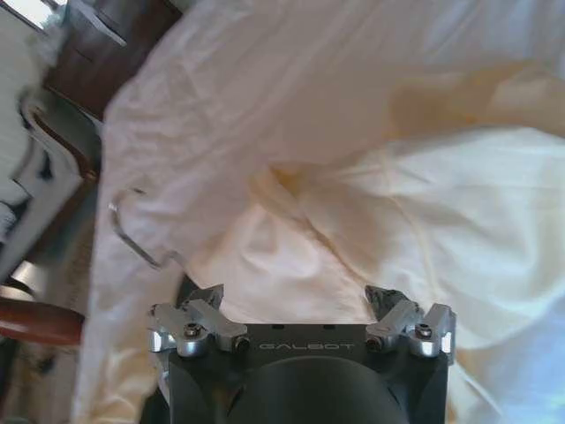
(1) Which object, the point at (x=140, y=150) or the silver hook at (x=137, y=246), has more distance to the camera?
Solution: The point at (x=140, y=150).
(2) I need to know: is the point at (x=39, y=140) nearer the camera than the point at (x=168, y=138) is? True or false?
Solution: False.
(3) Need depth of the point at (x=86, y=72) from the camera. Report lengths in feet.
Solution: 9.2 ft.
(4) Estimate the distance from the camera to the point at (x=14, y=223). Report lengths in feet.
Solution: 11.7 ft.
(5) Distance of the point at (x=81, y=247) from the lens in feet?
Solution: 10.2 ft.
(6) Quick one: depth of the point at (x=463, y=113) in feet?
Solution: 1.2 ft.
